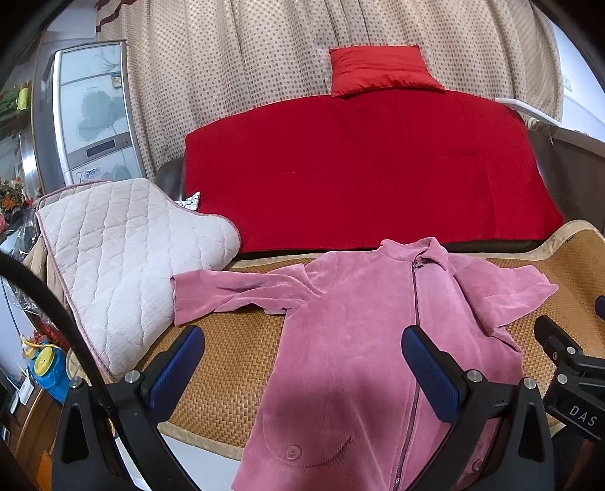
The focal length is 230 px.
farther from camera (the point at (423, 360) vs the point at (484, 337)) = the point at (484, 337)
the point at (233, 153) distance from lens = 76.0 centimeters
distance from the point at (467, 121) to the point at (233, 153) = 83.9 centimeters
range the point at (423, 360) to the point at (359, 239) = 58.0 centimeters
depth of the point at (423, 182) = 58.6 centimeters
measured depth of the point at (154, 135) = 97.6 centimeters
true distance the point at (484, 337) to the point at (154, 135) = 157.3 centimeters
